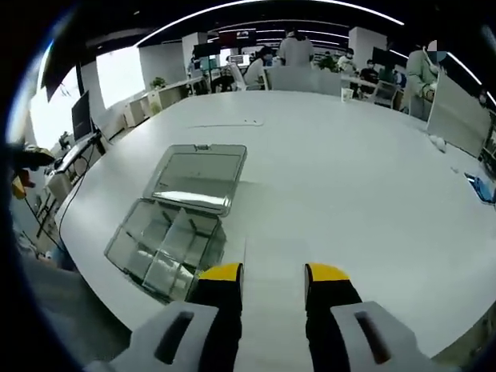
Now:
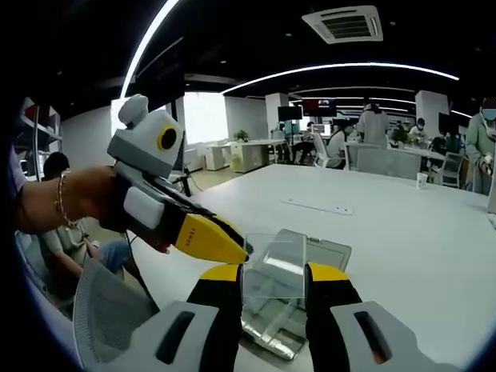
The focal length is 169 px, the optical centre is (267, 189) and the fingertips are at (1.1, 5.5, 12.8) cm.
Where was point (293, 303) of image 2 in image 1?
[193, 229]
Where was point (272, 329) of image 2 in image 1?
[171, 266]
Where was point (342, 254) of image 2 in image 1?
[236, 156]
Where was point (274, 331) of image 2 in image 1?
[174, 269]
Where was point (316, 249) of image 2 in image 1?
[205, 157]
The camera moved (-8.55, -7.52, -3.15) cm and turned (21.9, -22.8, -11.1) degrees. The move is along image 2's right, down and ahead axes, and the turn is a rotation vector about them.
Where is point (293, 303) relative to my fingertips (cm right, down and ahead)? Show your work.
Match in image 1: (193, 229)
Lens distortion: too large to triangulate
Depth by eye ≈ 22.8 cm
Right of the camera ≈ 4.1 cm
Down from the camera ≈ 18.7 cm
From the fingertips = (right, down, depth) - fingertips = (4.1, 18.7, 22.8) - (1.1, 5.5, 12.8) = (3.0, 13.2, 10.0) cm
Between the fingers? no
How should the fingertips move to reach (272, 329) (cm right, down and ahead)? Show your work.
Match in image 1: (171, 266)
Lens distortion: too large to triangulate
Depth by eye ≈ 19.2 cm
Right of the camera ≈ 0.7 cm
Down from the camera ≈ 21.4 cm
From the fingertips = (right, down, depth) - fingertips = (0.7, 21.4, 19.2) - (1.1, 5.5, 12.8) = (-0.4, 15.9, 6.4) cm
Between the fingers? no
